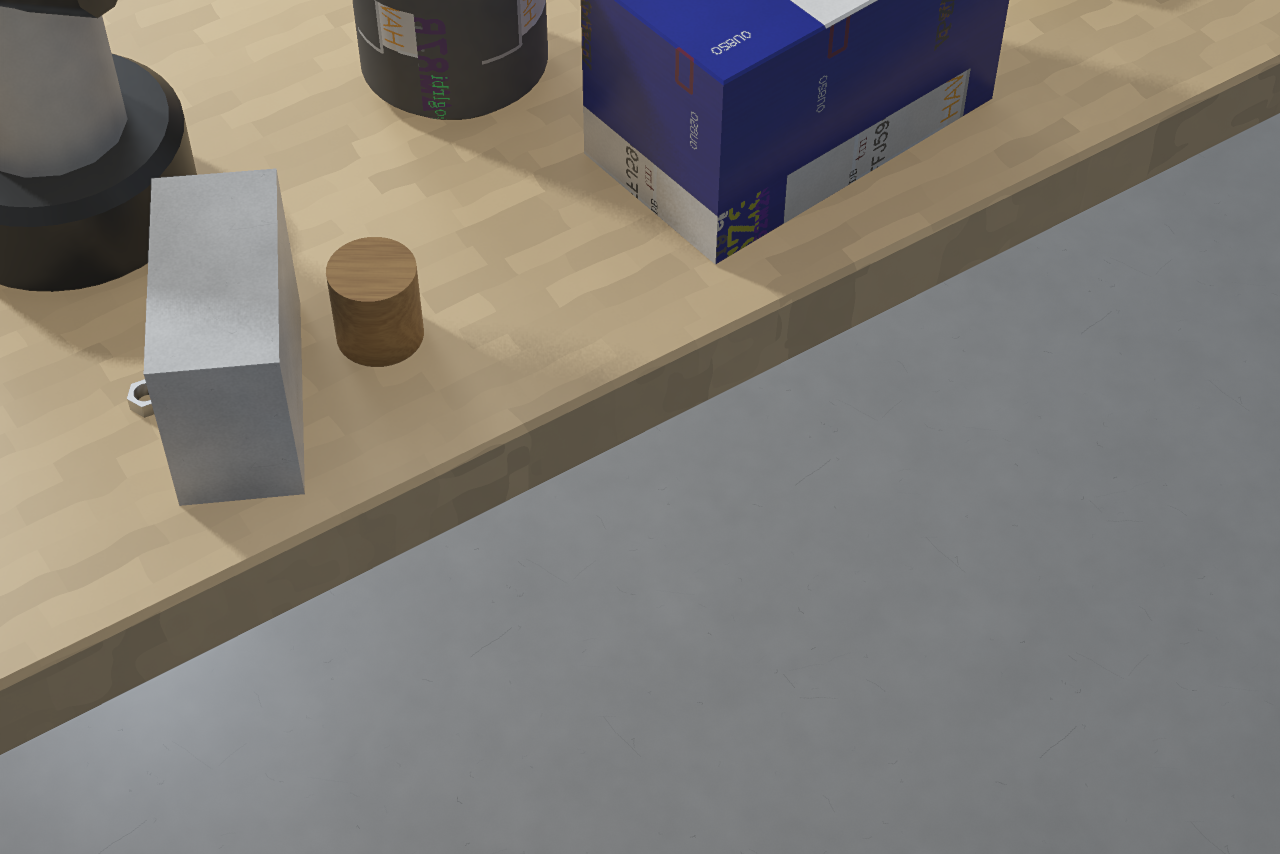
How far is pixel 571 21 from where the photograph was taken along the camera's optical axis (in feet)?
2.329

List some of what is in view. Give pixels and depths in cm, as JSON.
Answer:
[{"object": "cylinder", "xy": [375, 301], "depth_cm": 58.7}]

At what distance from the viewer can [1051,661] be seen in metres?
1.485

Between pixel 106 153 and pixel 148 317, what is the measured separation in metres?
0.092

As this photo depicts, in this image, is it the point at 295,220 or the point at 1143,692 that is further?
the point at 1143,692

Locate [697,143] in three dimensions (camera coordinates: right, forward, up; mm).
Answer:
(17, 607, 83)

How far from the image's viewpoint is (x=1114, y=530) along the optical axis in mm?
1560

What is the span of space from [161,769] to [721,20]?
966mm

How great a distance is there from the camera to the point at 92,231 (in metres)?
0.608

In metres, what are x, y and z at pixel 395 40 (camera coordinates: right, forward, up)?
(-0.076, 0.649, 0.121)

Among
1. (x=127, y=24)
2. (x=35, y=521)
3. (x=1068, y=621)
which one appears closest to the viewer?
(x=35, y=521)

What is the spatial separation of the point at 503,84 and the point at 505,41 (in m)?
0.017

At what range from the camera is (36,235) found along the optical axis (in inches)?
23.76

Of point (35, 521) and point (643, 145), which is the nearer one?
point (35, 521)

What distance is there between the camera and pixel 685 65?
59.0 centimetres

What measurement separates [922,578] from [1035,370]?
232 mm

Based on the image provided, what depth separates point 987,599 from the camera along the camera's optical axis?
1.519 meters

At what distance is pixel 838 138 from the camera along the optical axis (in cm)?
63.6
